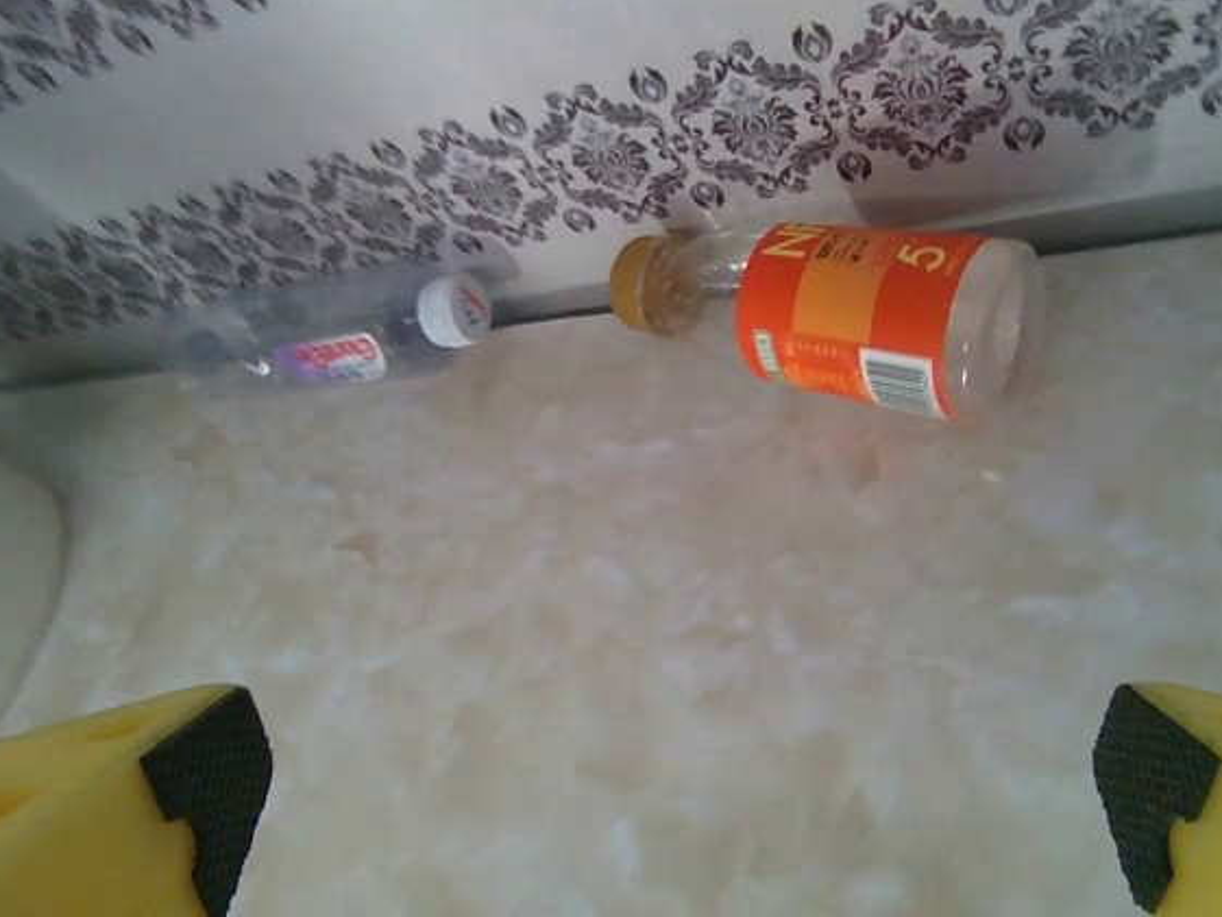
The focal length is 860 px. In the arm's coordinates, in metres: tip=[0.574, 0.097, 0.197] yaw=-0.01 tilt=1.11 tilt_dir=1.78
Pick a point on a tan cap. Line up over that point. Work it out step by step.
Tan cap: pixel (632, 286)
Where the gripper would land: (953, 887)
Offset right in the image ≈ -0.077 m
Offset up in the image ≈ 0.206 m
Image right, in the arm's axes = (cos(yaw), sin(yaw)) = (cos(-0.01), sin(-0.01)) = (1.000, -0.010)
Image up, in the arm's axes = (-sin(yaw), cos(yaw)) = (0.010, 1.000)
Move = offset right × image right + offset up × image up = -0.077 × (1.000, -0.010) + 0.206 × (0.010, 1.000) = (-0.075, 0.207) m
New position = tip + move = (0.574, 0.097) + (-0.075, 0.207) = (0.499, 0.304) m
Length of the move = √((-0.075)² + 0.207²) = 0.220 m
Lined up already (within 0.02 m)? 0.220 ≥ 0.02, so no
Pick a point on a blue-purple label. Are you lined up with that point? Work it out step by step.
Blue-purple label: pixel (334, 345)
Where the gripper would land: (953, 887)
Offset right in the image ≈ -0.226 m
Offset up in the image ≈ 0.223 m
Image right, in the arm's axes = (cos(yaw), sin(yaw)) = (cos(-0.01), sin(-0.01)) = (1.000, -0.010)
Image up, in the arm's axes = (-sin(yaw), cos(yaw)) = (0.010, 1.000)
Move = offset right × image right + offset up × image up = -0.226 × (1.000, -0.010) + 0.223 × (0.010, 1.000) = (-0.224, 0.225) m
New position = tip + move = (0.574, 0.097) + (-0.224, 0.225) = (0.350, 0.322) m
Length of the move = √((-0.224)² + 0.225²) = 0.317 m
Lined up (within 0.02 m)? 0.317 ≥ 0.02, so no
